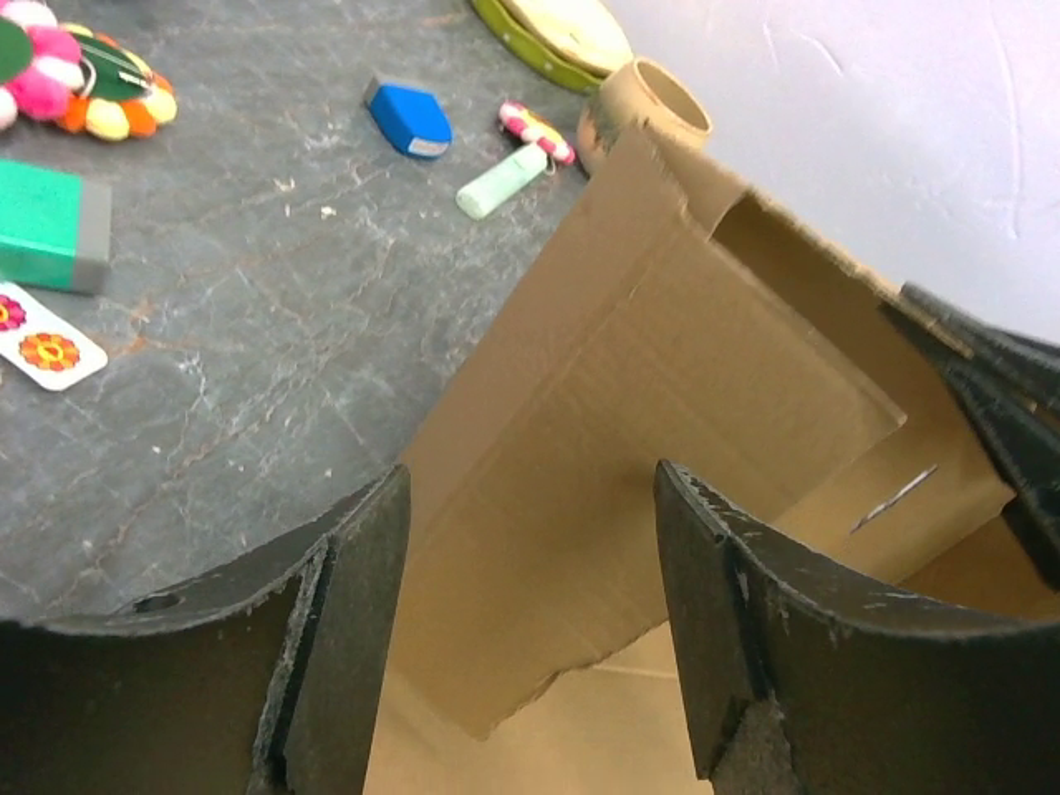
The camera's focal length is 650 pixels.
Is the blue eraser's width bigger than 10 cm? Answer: no
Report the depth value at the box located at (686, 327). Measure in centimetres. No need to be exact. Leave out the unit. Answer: 15
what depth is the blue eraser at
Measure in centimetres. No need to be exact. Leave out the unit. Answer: 40
